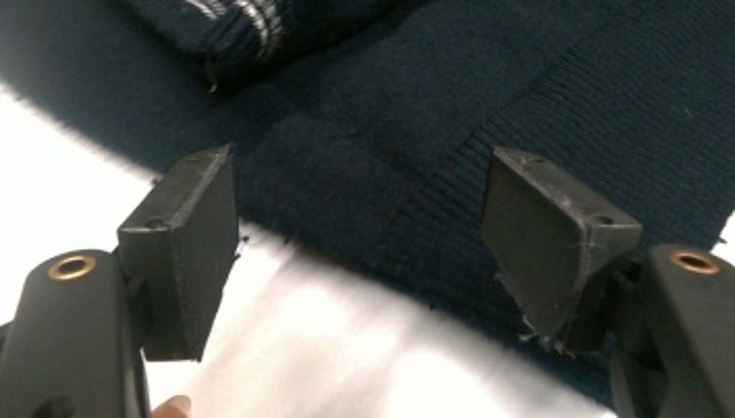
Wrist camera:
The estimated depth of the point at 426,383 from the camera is 0.11m.
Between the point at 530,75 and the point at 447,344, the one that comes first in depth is the point at 447,344.
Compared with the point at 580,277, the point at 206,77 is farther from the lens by 0.05m.
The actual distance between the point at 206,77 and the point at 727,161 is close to 0.18m.
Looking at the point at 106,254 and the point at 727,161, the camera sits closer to the point at 106,254.
